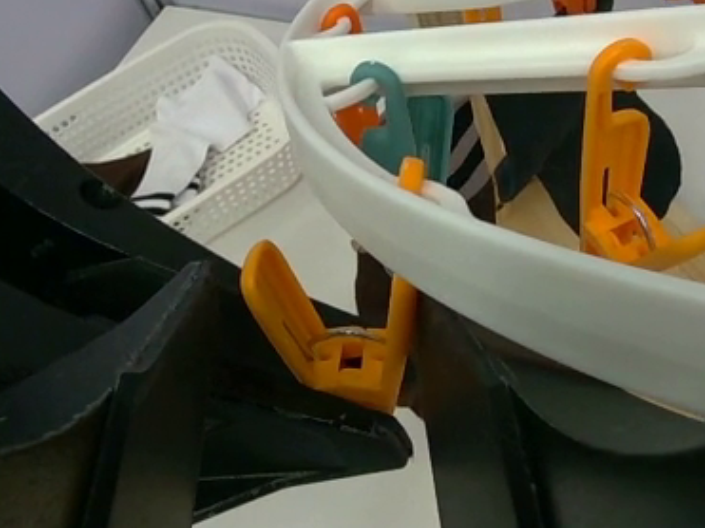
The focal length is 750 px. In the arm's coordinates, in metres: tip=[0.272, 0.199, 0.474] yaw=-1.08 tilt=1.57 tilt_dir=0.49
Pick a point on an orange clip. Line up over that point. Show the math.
Orange clip: at (354, 363)
Where the gripper would land: (337, 323)
Offset right in the picture ≈ 0.002 m
Offset up in the picture ≈ -0.008 m
Picture right, in the arm's axes = (cos(yaw), sin(yaw)) = (cos(-1.08), sin(-1.08)) = (0.471, -0.882)
Picture up, in the arm's axes = (-sin(yaw), cos(yaw)) = (0.882, 0.471)
Move = offset right · picture right + offset up · picture up = 0.002 · (0.471, -0.882) + (-0.008) · (0.882, 0.471) = (-0.006, -0.006) m
New position = tip + move = (0.272, 0.199) + (-0.006, -0.006) = (0.266, 0.193) m
Distance to move = √((-0.006)² + (-0.006)²) = 0.008 m
Lined up before moving (within 0.02 m)? 0.008 < 0.02, so yes
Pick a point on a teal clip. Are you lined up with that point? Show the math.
Teal clip: at (420, 116)
Where the gripper would land: (337, 323)
Offset right in the picture ≈ 0.025 m
Offset up in the picture ≈ 0.042 m
Picture right, in the arm's axes = (cos(yaw), sin(yaw)) = (cos(-1.08), sin(-1.08)) = (0.471, -0.882)
Picture up, in the arm's axes = (-sin(yaw), cos(yaw)) = (0.882, 0.471)
Move = offset right · picture right + offset up · picture up = 0.025 · (0.471, -0.882) + 0.042 · (0.882, 0.471) = (0.049, -0.002) m
New position = tip + move = (0.272, 0.199) + (0.049, -0.002) = (0.321, 0.197) m
Distance to move = √(0.049² + (-0.002)²) = 0.049 m
Lined up (within 0.02 m)? 0.049 ≥ 0.02, so no
